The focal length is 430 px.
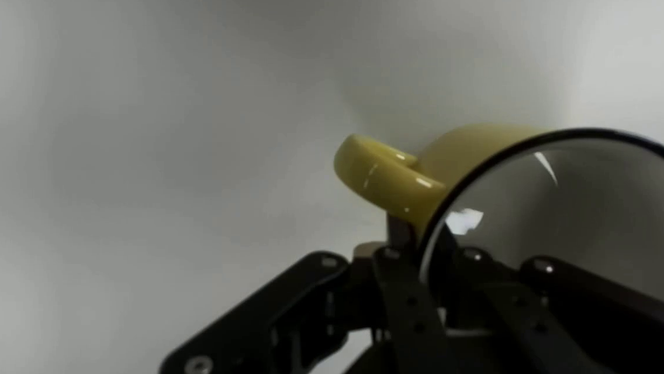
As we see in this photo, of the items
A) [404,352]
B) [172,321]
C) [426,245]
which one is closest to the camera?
[404,352]

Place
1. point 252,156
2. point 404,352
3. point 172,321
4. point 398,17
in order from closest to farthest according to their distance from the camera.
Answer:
point 404,352
point 398,17
point 252,156
point 172,321

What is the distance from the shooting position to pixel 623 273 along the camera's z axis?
0.568 feet

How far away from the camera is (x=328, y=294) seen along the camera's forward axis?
0.368ft

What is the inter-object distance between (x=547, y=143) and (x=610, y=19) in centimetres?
10.5

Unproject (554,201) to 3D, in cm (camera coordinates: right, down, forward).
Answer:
(10.6, 0.7, 20.3)

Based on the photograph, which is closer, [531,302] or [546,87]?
[531,302]

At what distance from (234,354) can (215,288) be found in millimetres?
169

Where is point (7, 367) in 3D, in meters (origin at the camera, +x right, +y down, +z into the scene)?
(-0.204, 0.114, 0.273)

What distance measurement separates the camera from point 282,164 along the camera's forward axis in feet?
0.722

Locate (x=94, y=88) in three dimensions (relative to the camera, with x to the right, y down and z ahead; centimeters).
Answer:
(-11.4, -4.7, 20.7)

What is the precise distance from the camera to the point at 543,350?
8.1 centimetres

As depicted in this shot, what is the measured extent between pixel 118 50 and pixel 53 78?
3.6 centimetres

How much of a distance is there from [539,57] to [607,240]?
0.088 m

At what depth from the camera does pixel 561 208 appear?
0.201m

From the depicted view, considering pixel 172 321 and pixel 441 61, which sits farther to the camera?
pixel 172 321

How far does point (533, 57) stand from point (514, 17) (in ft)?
0.069

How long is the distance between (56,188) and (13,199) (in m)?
0.025

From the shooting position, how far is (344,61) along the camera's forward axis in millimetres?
201

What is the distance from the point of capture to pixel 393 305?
0.097 meters

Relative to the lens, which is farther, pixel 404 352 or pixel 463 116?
pixel 463 116

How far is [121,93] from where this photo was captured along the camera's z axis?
20.8cm

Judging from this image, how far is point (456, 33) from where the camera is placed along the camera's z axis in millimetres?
195
